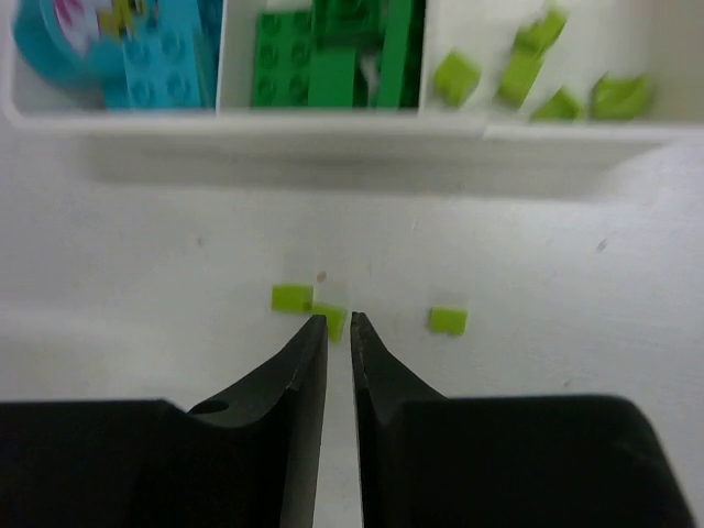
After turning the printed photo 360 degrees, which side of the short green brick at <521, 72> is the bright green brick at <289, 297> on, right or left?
left
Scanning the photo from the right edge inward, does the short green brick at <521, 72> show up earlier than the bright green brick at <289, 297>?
yes
